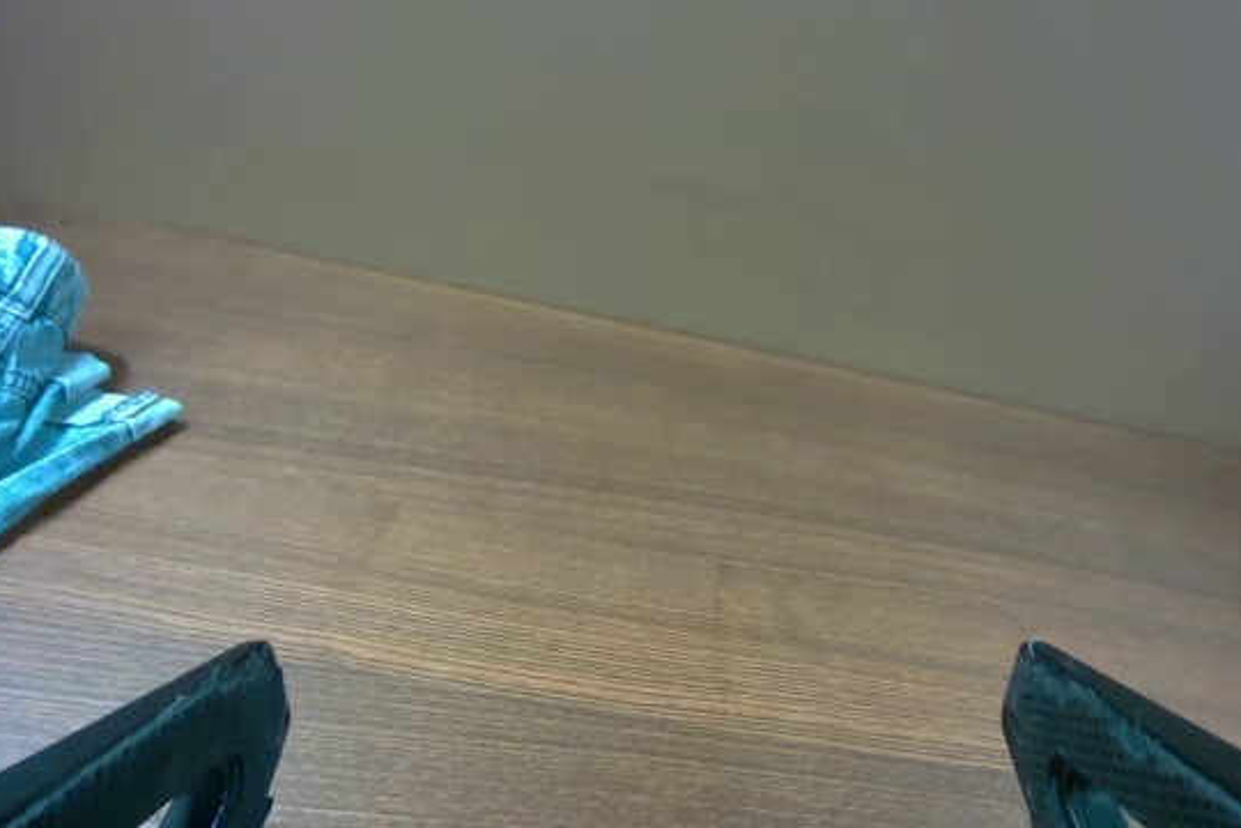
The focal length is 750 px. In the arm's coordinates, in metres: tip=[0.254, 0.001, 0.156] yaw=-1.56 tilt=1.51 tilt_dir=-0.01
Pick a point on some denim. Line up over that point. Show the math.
Denim: at (19, 424)
Spot straight below the gripper: below the image
Offset right in the image ≈ -0.258 m
Offset up in the image ≈ 0.223 m
Image right, in the arm's axes = (cos(yaw), sin(yaw)) = (cos(-1.56), sin(-1.56)) = (0.011, -1.000)
Image up, in the arm's axes = (-sin(yaw), cos(yaw)) = (1.000, 0.011)
Move = offset right × image right + offset up × image up = -0.258 × (0.011, -1.000) + 0.223 × (1.000, 0.011) = (0.220, 0.260) m
Target = tip + move = (0.254, 0.001) + (0.220, 0.260) = (0.474, 0.261) m
Length of the move = √(0.220² + 0.260²) = 0.341 m
Lined up to begin with (within 0.02 m)? 0.341 ≥ 0.02, so no
